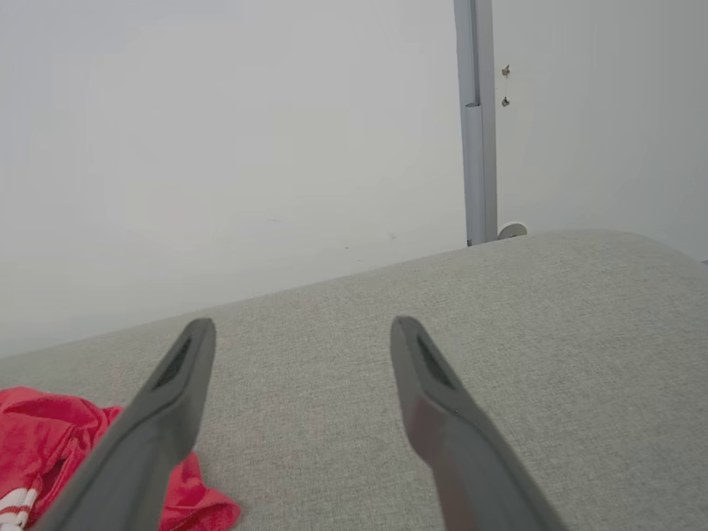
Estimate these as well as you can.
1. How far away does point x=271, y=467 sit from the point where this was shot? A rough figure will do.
10 inches
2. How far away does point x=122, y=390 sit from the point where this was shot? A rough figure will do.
13 inches
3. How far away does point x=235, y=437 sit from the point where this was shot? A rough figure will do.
11 inches
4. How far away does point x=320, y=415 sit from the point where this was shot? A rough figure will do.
11 inches
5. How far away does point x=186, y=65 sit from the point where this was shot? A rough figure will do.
18 inches
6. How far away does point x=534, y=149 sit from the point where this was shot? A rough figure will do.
26 inches
